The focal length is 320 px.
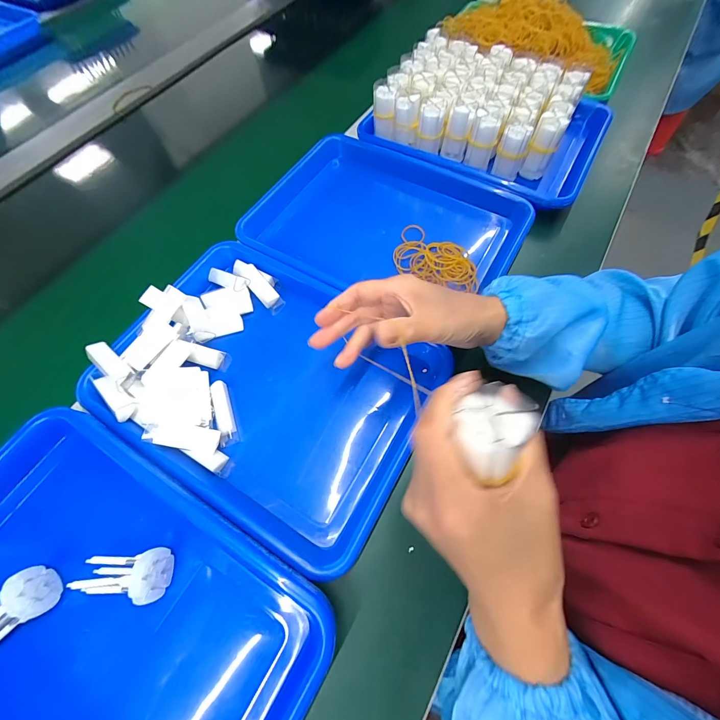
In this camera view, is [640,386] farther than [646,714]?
Yes

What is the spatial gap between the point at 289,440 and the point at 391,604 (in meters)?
0.17

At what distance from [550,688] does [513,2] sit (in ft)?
2.93

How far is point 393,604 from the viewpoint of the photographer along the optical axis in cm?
26.4

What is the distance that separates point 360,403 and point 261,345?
135mm

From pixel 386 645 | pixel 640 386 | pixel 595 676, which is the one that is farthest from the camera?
pixel 386 645

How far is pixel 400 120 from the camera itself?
0.45m

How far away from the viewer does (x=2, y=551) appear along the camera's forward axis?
0.908 feet

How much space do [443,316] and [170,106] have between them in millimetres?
2008

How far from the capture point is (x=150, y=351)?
346mm

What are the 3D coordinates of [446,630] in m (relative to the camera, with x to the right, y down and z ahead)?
(0.067, 0.211, 0.251)

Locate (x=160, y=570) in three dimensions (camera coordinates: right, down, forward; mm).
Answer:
(-159, 168, 257)

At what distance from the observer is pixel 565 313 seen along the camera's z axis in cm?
26.5

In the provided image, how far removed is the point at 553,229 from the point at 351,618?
0.52m

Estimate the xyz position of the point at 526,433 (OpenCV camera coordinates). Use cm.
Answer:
(7.5, 3.3, 14.6)

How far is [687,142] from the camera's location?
4.586 ft

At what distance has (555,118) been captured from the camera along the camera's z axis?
416 millimetres

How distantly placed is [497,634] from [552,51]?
2.629 feet

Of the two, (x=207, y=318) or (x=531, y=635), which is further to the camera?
(x=207, y=318)

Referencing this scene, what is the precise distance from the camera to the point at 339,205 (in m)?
0.53

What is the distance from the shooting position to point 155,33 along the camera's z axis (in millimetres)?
1196

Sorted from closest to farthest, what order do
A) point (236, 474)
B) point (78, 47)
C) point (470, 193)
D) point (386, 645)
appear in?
point (386, 645) < point (236, 474) < point (470, 193) < point (78, 47)
